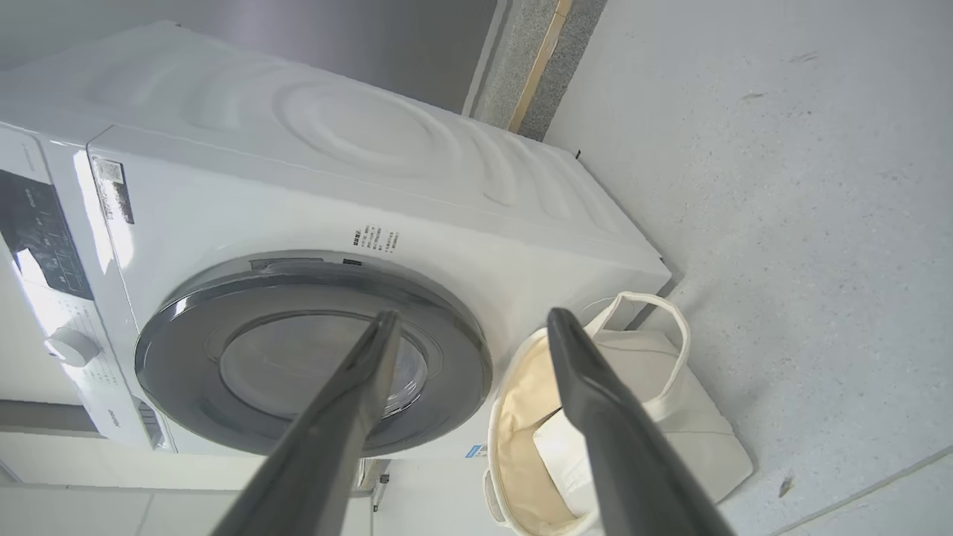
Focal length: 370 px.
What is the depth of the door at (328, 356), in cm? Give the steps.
Real span ~ 44.6 cm
Endpoints: (135, 356), (489, 356)
Span in the image = 489 - 135 = 354 px
Distance from the camera = focal length * real span / span in the image = 370 * 44.6 / 354 = 46.6 cm
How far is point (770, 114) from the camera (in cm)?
48.2
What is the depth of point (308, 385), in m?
0.619
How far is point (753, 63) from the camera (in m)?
0.516
